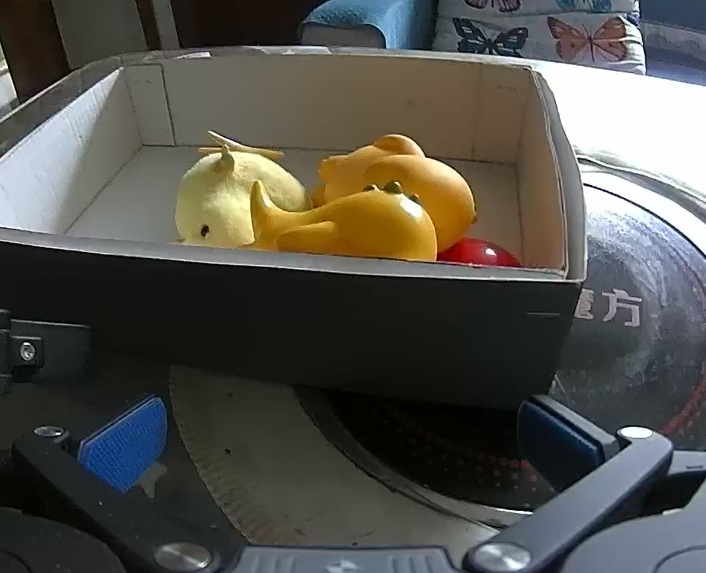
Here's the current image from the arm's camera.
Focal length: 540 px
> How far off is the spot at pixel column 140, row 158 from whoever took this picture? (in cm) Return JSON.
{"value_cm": 36.6}
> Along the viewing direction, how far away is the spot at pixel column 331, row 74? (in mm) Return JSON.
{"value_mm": 319}
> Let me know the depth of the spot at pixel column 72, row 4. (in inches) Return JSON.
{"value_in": 89.0}
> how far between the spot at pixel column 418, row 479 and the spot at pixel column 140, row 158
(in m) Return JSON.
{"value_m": 0.300}
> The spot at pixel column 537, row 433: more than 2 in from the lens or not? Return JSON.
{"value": true}
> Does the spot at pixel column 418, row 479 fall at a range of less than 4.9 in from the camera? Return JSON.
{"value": false}
